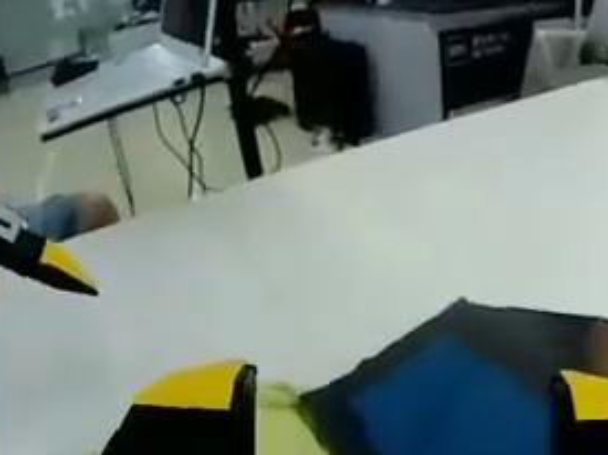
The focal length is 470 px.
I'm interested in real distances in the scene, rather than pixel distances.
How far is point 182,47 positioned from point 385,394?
607mm

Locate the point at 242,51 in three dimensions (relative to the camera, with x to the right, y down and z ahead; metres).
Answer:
(-0.111, -0.290, 0.747)

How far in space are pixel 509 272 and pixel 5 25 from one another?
257.44 inches

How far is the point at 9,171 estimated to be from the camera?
3118 millimetres

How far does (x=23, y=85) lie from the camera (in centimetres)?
509.3

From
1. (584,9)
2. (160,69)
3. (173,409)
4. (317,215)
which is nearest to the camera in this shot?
(173,409)

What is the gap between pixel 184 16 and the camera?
0.659 meters

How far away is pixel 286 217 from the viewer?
488mm

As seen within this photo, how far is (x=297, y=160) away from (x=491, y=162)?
205.7 centimetres

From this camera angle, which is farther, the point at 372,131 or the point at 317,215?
the point at 372,131

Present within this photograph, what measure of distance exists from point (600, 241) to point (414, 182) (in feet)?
0.713

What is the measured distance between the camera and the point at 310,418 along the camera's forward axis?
269mm

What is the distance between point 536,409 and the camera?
0.770 feet

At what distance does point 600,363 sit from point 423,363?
11.5 cm

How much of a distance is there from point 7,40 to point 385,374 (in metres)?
6.528

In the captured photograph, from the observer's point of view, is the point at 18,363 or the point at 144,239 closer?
the point at 18,363

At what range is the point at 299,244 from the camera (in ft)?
1.448

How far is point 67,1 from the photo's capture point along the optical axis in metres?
4.978

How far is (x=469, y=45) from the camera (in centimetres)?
196.9

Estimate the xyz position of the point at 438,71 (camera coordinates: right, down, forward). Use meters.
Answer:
(0.609, -0.710, 1.991)

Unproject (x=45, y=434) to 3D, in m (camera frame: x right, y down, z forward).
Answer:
(-0.189, 0.151, 0.275)

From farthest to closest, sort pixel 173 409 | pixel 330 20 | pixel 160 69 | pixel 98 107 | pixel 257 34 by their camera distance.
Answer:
1. pixel 257 34
2. pixel 330 20
3. pixel 160 69
4. pixel 98 107
5. pixel 173 409

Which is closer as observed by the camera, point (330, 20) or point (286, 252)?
point (286, 252)
